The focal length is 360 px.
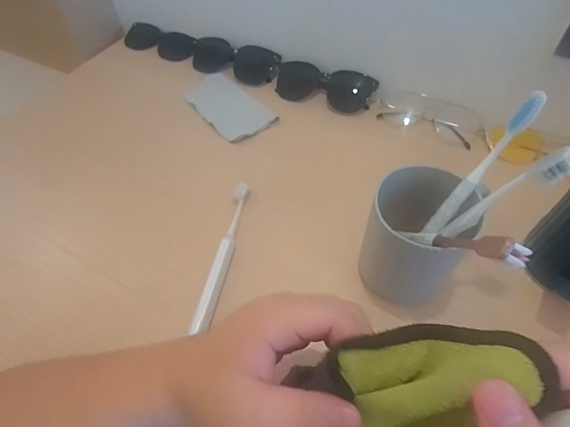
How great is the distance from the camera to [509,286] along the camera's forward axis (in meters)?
0.342

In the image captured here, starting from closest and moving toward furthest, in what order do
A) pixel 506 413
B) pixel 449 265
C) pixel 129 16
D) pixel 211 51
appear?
pixel 506 413
pixel 449 265
pixel 211 51
pixel 129 16

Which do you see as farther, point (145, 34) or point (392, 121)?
point (145, 34)

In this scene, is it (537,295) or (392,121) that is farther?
(392,121)

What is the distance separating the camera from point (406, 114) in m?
0.474

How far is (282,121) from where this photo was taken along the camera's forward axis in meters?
0.481

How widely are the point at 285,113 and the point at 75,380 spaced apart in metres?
0.377

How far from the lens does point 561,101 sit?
0.414 m

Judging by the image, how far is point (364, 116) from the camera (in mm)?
487

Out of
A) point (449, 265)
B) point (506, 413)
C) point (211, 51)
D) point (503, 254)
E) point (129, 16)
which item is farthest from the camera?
point (129, 16)

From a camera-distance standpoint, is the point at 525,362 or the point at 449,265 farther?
the point at 449,265

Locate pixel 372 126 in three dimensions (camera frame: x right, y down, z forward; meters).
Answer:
(0.116, -0.115, 0.479)

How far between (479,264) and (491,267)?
0.036 feet

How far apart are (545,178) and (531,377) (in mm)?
146

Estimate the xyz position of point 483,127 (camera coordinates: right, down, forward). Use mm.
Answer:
(246, -107, 448)

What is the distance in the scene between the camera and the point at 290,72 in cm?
50.3

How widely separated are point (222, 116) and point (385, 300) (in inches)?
12.30

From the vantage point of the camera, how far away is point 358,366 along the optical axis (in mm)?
187

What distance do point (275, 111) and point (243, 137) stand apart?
6.4 centimetres

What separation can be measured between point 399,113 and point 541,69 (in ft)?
0.526

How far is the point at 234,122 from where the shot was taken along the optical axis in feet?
1.566

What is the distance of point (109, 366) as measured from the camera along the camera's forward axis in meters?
0.248

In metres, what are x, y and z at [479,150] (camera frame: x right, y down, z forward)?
(0.239, -0.078, 0.443)
